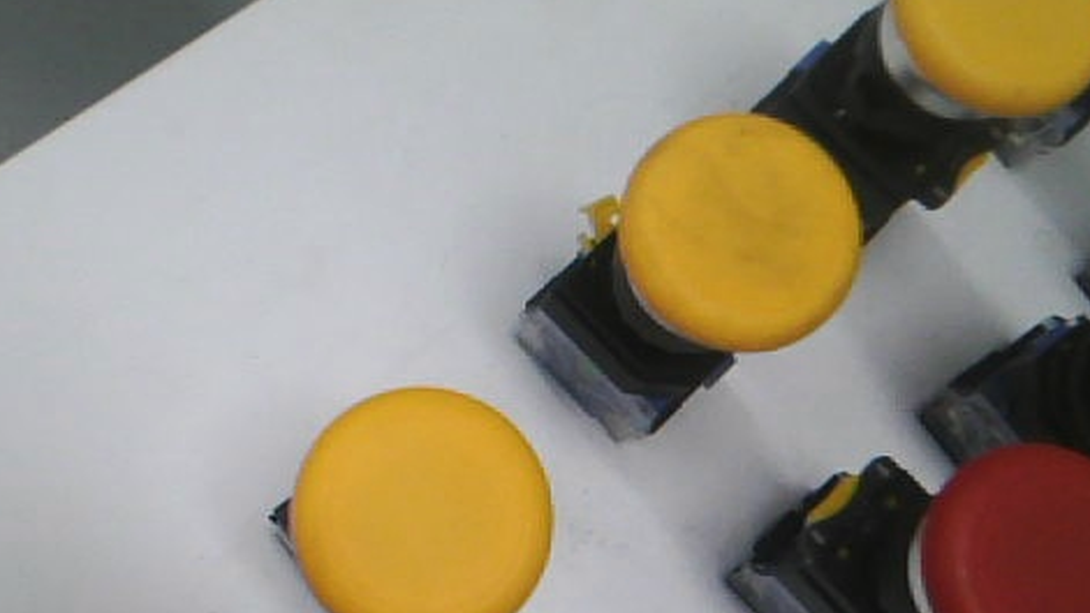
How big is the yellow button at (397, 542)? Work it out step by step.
Physical span ~ 3.8 cm
Endpoints: (330, 610), (515, 425)
Apparent span = sqrt((515 - 330)**2 + (610 - 425)**2) = 262 px
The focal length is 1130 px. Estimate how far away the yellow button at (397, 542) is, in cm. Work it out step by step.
Depth = focal length * physical span / apparent span = 1130 * 3.8 / 262 = 16.4 cm
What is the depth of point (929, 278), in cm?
25.8
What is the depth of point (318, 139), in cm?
24.6
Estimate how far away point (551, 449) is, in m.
0.242
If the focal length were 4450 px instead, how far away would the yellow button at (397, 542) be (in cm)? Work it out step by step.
Depth = focal length * physical span / apparent span = 4450 * 3.8 / 262 = 64.5 cm
